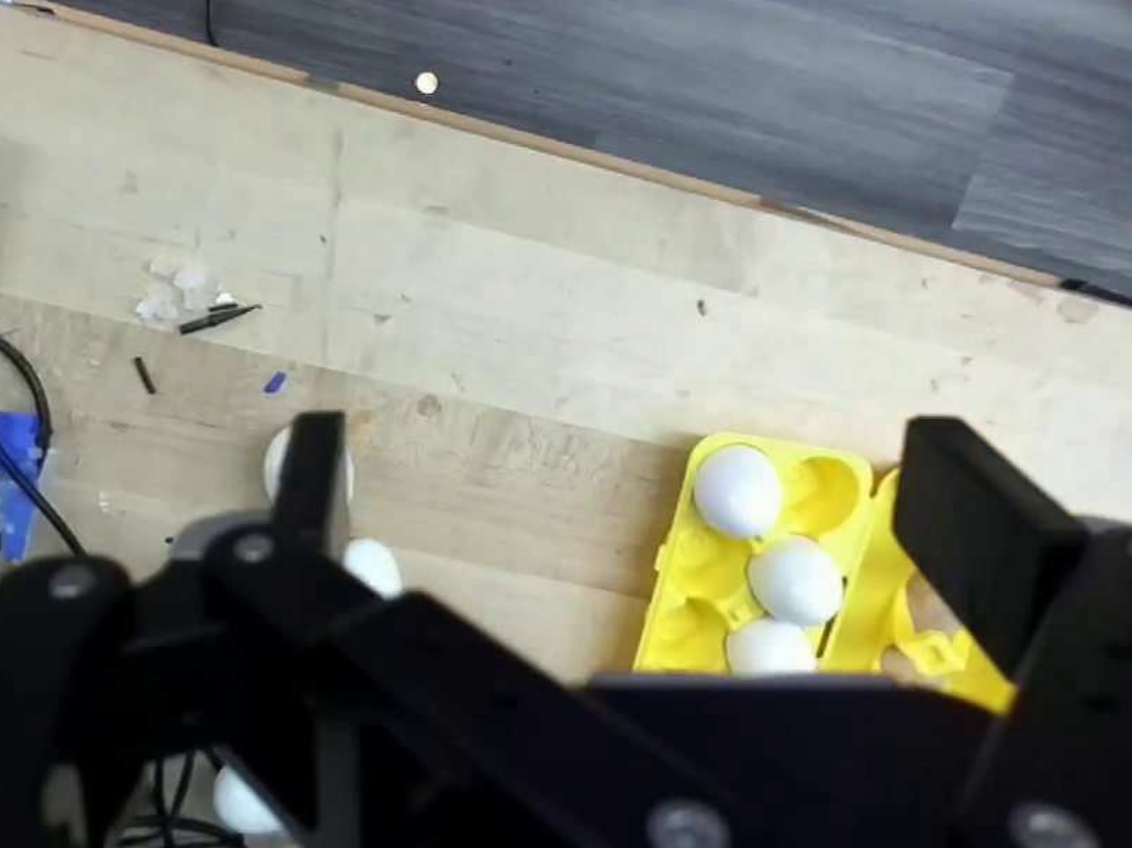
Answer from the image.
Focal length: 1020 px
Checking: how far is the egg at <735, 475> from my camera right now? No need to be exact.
The range from the camera to the egg at <735, 475> is 0.52 meters.

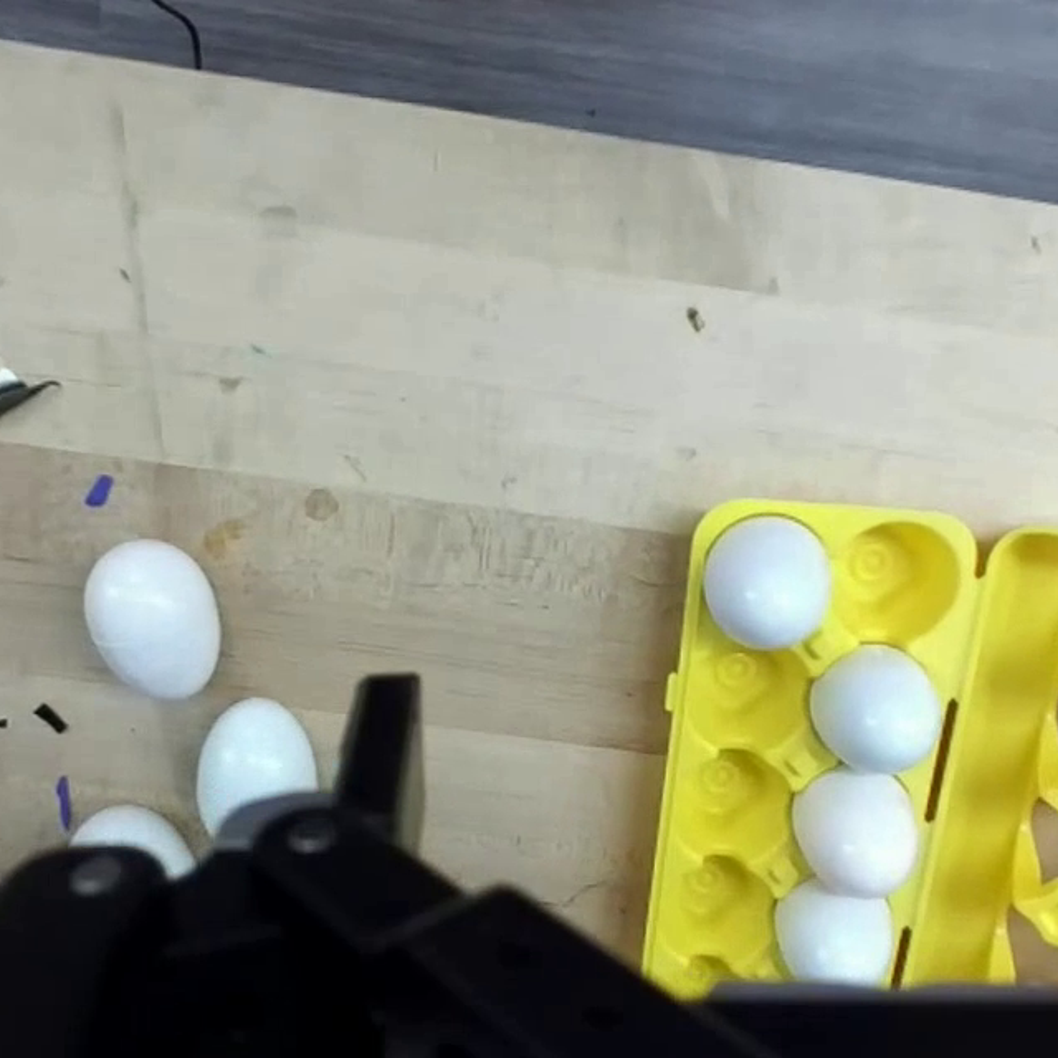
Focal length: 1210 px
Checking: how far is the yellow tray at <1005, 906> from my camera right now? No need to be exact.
The range from the camera to the yellow tray at <1005, 906> is 0.50 meters.

